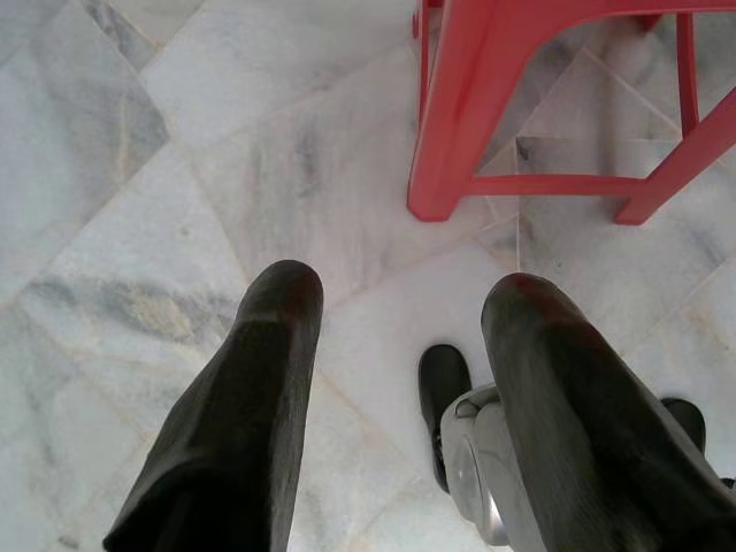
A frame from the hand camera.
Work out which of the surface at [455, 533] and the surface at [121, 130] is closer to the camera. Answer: the surface at [455, 533]
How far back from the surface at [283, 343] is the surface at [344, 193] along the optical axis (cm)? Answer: ~62.0 centimeters
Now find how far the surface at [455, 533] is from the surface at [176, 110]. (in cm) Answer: ~74.4 centimeters
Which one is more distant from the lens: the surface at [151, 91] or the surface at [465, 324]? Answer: the surface at [151, 91]
